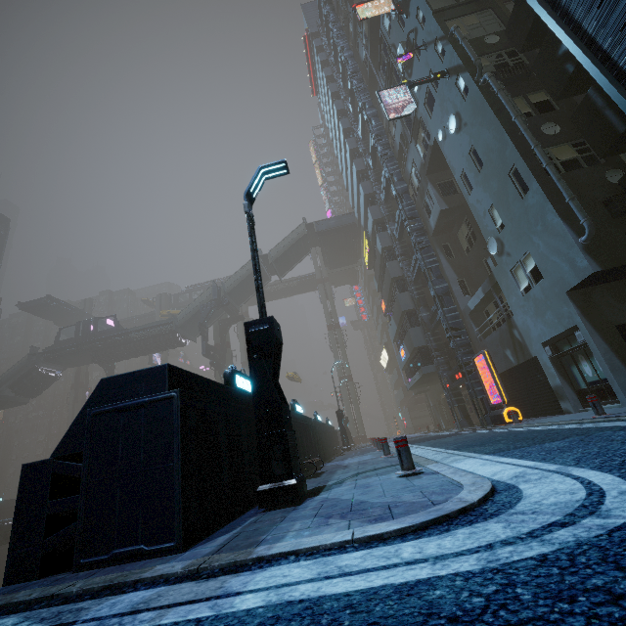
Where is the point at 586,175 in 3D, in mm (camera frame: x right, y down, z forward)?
(9697, -4874, 11102)

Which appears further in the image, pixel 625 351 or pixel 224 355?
pixel 224 355

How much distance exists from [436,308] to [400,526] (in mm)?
17826

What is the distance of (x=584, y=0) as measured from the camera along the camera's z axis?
667 centimetres

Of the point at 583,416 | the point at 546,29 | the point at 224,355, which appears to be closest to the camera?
the point at 583,416

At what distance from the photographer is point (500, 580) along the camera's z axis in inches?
56.1

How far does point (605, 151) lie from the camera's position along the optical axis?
33.1 ft

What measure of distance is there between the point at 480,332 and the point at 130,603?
817 inches

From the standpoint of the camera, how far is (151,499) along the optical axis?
11.0 feet

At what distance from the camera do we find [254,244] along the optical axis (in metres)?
6.90

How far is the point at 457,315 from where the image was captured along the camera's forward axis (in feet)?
58.9

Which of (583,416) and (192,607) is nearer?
(192,607)

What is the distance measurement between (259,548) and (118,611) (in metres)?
1.03

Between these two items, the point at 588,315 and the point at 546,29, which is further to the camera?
the point at 546,29

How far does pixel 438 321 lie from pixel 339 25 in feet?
98.5

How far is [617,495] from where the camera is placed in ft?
7.27

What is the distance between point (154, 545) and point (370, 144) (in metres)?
30.0

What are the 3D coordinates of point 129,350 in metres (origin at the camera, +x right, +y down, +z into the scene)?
(-23.05, 4.73, 39.34)

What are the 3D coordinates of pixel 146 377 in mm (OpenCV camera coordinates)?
(-2072, 796, 3889)

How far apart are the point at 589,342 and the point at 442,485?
34.3 feet

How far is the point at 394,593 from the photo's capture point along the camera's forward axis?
1.50 m

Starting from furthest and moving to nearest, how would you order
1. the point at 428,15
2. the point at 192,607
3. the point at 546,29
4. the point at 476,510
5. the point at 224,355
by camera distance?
1. the point at 224,355
2. the point at 428,15
3. the point at 546,29
4. the point at 476,510
5. the point at 192,607

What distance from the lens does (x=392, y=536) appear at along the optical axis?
7.87 feet
